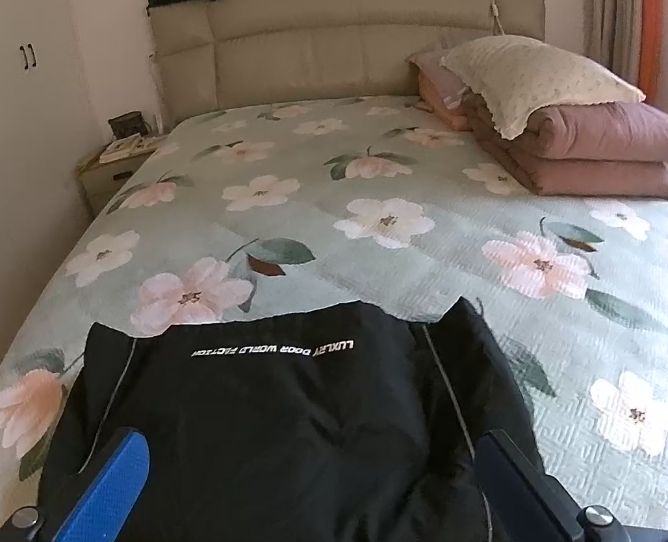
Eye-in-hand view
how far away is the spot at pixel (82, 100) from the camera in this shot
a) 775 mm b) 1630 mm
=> b
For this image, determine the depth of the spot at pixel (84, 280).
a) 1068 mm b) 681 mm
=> b
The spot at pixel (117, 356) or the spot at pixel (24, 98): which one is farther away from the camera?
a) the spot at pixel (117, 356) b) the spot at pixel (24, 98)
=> b
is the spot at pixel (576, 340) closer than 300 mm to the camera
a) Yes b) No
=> b
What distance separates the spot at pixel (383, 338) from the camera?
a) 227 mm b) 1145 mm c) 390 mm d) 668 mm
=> c
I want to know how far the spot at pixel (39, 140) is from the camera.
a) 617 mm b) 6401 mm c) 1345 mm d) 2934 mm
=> c
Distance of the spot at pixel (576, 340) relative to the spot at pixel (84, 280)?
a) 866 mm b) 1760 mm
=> a
